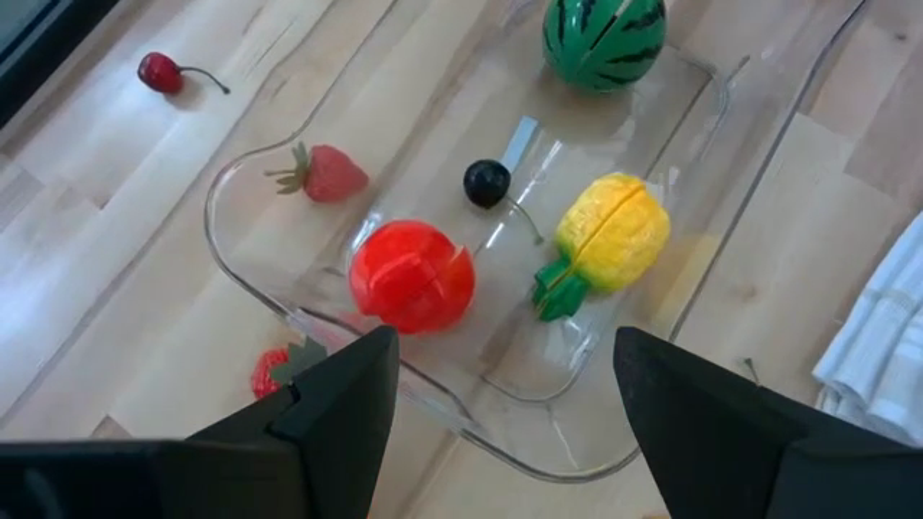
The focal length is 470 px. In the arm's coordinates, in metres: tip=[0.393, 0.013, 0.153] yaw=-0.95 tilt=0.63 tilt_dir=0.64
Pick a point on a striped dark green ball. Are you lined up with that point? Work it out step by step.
Striped dark green ball: at (603, 33)
Going straight down, the gripper lands at: (490, 375)
Offset right in the image ~ 0.057 m
Offset up in the image ~ 0.160 m
Image right, in the arm's axes = (cos(yaw), sin(yaw)) = (cos(-0.95), sin(-0.95)) = (0.582, -0.813)
Image up, in the arm's axes = (-sin(yaw), cos(yaw)) = (0.813, 0.582)
Move = offset right * image right + offset up * image up = 0.057 * (0.582, -0.813) + 0.160 * (0.813, 0.582) = (0.163, 0.047) m
New position = tip + move = (0.393, 0.013) + (0.163, 0.047) = (0.556, 0.060) m
Distance to move = sqrt(0.163**2 + 0.047**2) = 0.170 m
Lined up (within 0.02 m)? 0.170 >= 0.02, so no
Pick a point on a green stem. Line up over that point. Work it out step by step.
Green stem: at (561, 290)
Going straight down, the gripper lands at: (490, 375)
Offset right in the image ~ 0.035 m
Offset up in the image ~ 0.038 m
Image right, in the arm's axes = (cos(yaw), sin(yaw)) = (cos(-0.95), sin(-0.95)) = (0.582, -0.813)
Image up, in the arm's axes = (-sin(yaw), cos(yaw)) = (0.813, 0.582)
Move = offset right * image right + offset up * image up = 0.035 * (0.582, -0.813) + 0.038 * (0.813, 0.582) = (0.051, -0.006) m
New position = tip + move = (0.393, 0.013) + (0.051, -0.006) = (0.444, 0.007) m
Distance to move = sqrt(0.051**2 + (-0.006)**2) = 0.051 m
Lined up before the move (within 0.02 m)? 0.051 >= 0.02, so no
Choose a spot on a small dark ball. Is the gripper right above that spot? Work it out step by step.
Small dark ball: at (485, 182)
Going straight down, the gripper lands at: (490, 375)
Offset right in the image ~ -0.001 m
Offset up in the image ~ 0.099 m
Image right, in the arm's axes = (cos(yaw), sin(yaw)) = (cos(-0.95), sin(-0.95)) = (0.582, -0.813)
Image up, in the arm's axes = (-sin(yaw), cos(yaw)) = (0.813, 0.582)
Move = offset right * image right + offset up * image up = -0.001 * (0.582, -0.813) + 0.099 * (0.813, 0.582) = (0.080, 0.058) m
New position = tip + move = (0.393, 0.013) + (0.080, 0.058) = (0.473, 0.071) m
Distance to move = sqrt(0.080**2 + 0.058**2) = 0.099 m
Lined up (within 0.02 m)? 0.099 >= 0.02, so no
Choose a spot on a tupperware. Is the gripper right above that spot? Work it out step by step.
Tupperware: at (258, 277)
Going straight down, the gripper lands at: (490, 375)
Offset right in the image ~ -0.132 m
Offset up in the image ~ 0.056 m
Image right, in the arm's axes = (cos(yaw), sin(yaw)) = (cos(-0.95), sin(-0.95)) = (0.582, -0.813)
Image up, in the arm's axes = (-sin(yaw), cos(yaw)) = (0.813, 0.582)
Move = offset right * image right + offset up * image up = -0.132 * (0.582, -0.813) + 0.056 * (0.813, 0.582) = (-0.031, 0.140) m
New position = tip + move = (0.393, 0.013) + (-0.031, 0.140) = (0.362, 0.153) m
Distance to move = sqrt((-0.031)**2 + 0.140**2) = 0.143 m
Lined up (within 0.02 m)? 0.143 >= 0.02, so no
